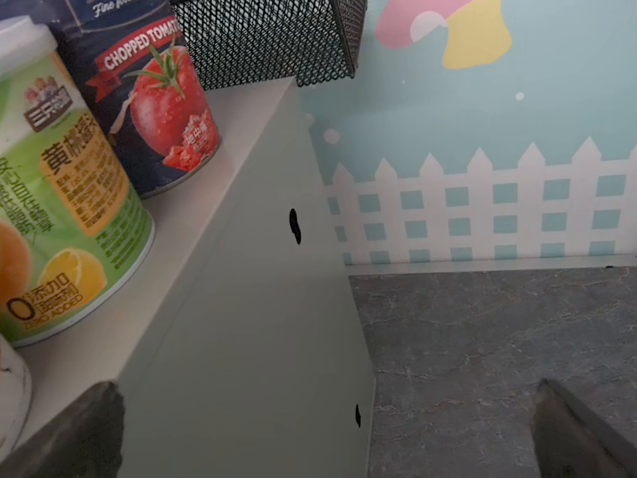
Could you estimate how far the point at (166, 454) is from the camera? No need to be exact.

16 cm

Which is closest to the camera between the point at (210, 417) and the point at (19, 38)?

the point at (19, 38)

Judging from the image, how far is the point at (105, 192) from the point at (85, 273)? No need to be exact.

3 cm

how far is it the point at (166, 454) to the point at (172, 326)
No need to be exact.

4 cm

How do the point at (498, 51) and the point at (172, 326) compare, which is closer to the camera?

the point at (172, 326)

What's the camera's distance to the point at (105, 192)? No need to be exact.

15 cm

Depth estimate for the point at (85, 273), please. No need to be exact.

15 cm

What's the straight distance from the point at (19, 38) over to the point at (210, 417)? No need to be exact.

14 cm

